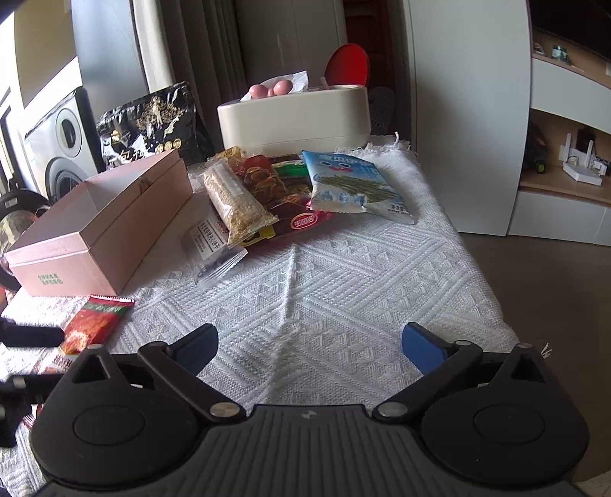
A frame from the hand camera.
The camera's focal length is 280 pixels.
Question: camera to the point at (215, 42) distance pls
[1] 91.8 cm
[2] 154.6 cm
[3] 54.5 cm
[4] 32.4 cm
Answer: 3

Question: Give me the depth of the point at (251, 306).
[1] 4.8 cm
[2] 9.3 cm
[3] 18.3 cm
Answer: 3

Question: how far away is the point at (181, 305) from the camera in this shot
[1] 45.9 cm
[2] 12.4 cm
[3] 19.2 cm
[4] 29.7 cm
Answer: 3

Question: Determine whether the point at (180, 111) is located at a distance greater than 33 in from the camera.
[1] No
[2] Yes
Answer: 1

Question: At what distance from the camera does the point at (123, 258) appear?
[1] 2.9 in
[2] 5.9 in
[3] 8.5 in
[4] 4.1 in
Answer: 3

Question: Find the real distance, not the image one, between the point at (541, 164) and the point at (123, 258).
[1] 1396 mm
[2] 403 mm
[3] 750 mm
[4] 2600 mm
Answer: 1

